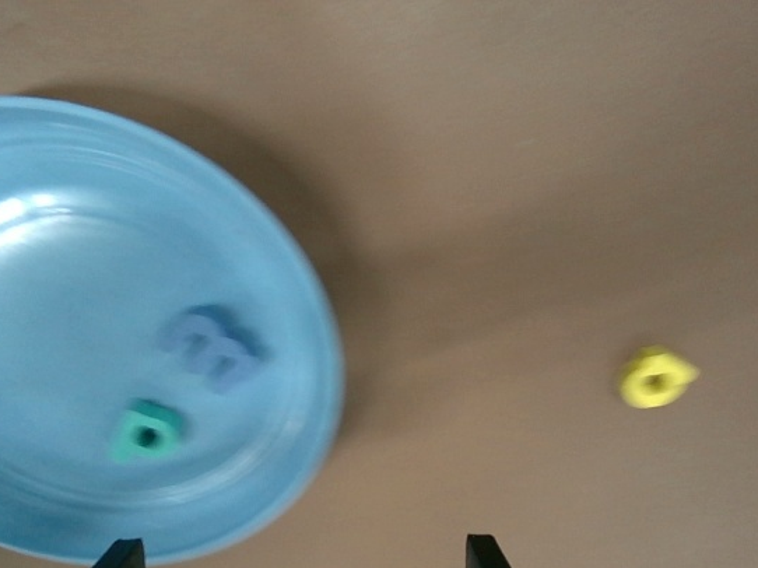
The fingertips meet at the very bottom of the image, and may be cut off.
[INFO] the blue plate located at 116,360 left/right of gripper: left
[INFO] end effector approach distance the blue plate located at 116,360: 6.4 centimetres
